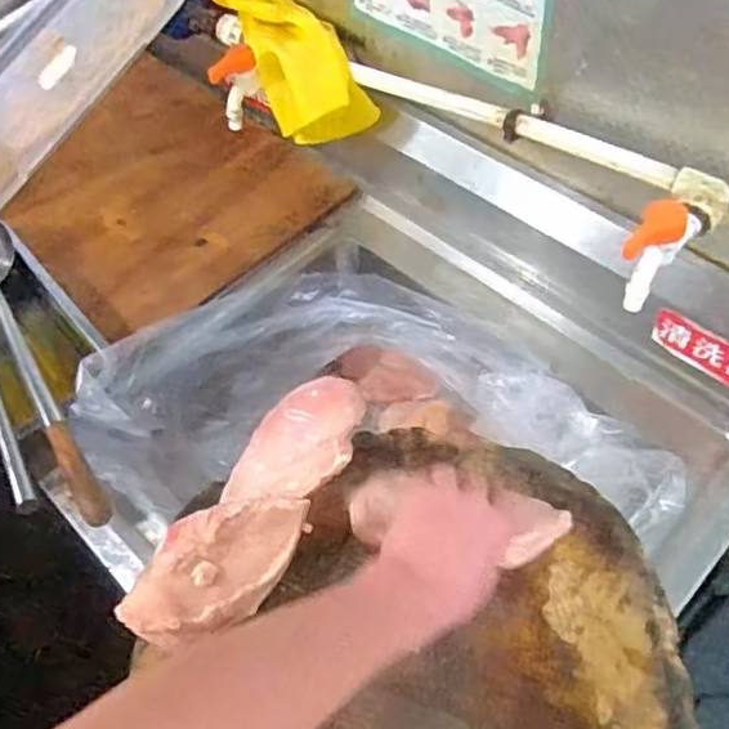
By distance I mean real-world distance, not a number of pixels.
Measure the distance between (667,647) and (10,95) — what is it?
101.5 cm

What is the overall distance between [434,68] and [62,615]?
0.70 meters

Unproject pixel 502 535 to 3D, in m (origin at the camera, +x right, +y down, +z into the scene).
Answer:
(0.099, 0.122, 0.540)

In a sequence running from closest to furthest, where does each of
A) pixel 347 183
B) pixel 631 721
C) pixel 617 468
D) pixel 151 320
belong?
pixel 631 721 < pixel 617 468 < pixel 151 320 < pixel 347 183

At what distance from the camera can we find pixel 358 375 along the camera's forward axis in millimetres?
1060

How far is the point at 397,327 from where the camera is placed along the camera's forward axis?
948mm

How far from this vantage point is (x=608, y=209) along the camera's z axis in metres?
0.78

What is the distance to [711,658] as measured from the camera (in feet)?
3.17

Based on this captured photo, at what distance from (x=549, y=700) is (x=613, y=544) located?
0.14 meters

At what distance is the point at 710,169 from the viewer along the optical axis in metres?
0.66

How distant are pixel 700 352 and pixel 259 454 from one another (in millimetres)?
458

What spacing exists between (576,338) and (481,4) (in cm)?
38.1

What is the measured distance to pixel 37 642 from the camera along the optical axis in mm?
749

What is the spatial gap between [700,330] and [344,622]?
49.9 cm

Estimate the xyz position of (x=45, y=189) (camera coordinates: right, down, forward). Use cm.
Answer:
(-41.6, -22.8, 96.4)

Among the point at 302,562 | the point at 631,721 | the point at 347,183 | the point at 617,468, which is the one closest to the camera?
the point at 631,721

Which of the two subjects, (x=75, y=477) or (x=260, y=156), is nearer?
(x=75, y=477)

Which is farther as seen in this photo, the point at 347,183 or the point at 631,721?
the point at 347,183

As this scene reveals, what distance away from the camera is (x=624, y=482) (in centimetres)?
73.2

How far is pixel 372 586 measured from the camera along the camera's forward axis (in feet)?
1.61

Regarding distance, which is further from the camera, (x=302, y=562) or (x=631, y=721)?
(x=302, y=562)

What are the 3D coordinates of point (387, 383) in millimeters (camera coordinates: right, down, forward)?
(32, 26, 1055)

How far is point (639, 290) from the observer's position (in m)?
0.63
